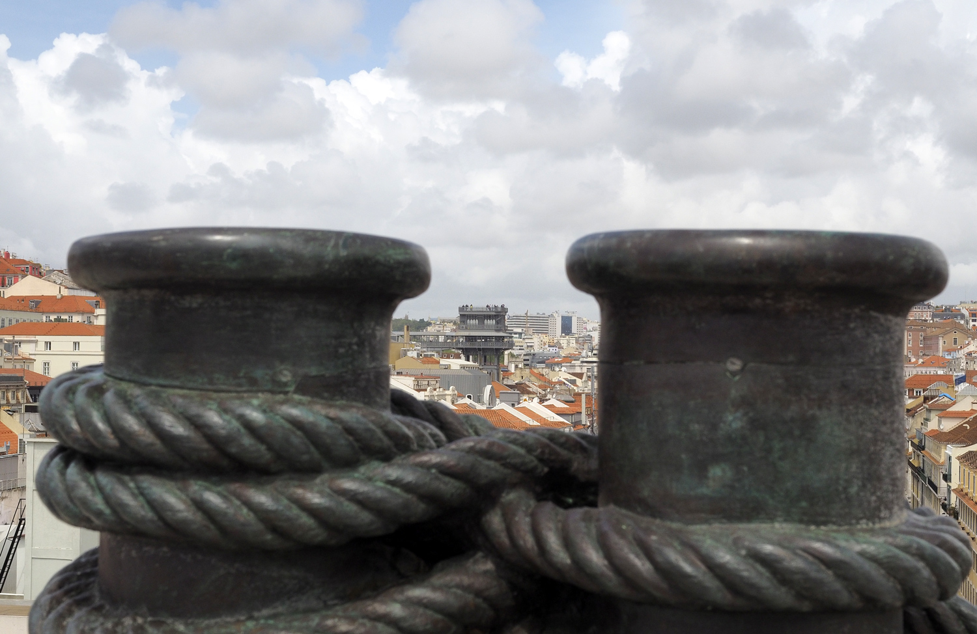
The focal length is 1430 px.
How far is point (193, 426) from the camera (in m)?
1.519
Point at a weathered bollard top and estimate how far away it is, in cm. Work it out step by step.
Pixel: (754, 372)
Endpoints: (602, 357), (901, 383)
Apparent span = sqrt((901 - 602)**2 + (383 - 357)**2) = 300 px
Actual span ~ 31.6 cm
Depth = focal length * actual span / apparent span = 1430 * 31.6 / 300 = 150.6 cm
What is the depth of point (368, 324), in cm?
158.9
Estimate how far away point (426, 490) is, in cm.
154.5
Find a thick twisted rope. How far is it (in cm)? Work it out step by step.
Pixel: (303, 495)
Endpoints: (53, 511), (592, 468)
Apparent span = sqrt((592 - 53)**2 + (511 - 468)**2) = 541 px
Actual span ~ 57.9 cm
Depth = focal length * actual span / apparent span = 1430 * 57.9 / 541 = 153.0 cm
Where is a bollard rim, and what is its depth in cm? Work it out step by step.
Pixel: (754, 261)
Endpoints: (566, 259), (948, 267)
Apparent span = sqrt((948 - 566)**2 + (267 - 259)**2) = 382 px
Actual span ~ 39.9 cm
Depth = focal length * actual span / apparent span = 1430 * 39.9 / 382 = 149.4 cm
